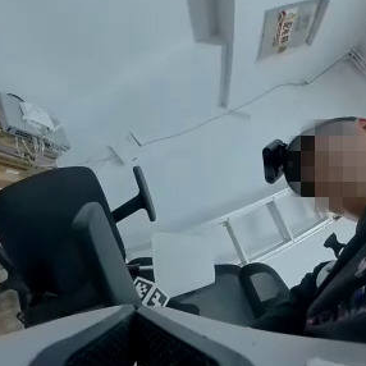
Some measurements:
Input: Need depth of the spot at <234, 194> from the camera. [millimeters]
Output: 1601 mm
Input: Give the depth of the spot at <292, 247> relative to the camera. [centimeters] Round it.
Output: 135 cm
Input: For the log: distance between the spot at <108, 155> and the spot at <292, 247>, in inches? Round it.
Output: 62 in
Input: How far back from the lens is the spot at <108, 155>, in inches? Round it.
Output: 59 in
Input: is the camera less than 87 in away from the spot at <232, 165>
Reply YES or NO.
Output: YES
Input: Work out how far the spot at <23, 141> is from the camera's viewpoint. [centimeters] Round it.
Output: 68 cm
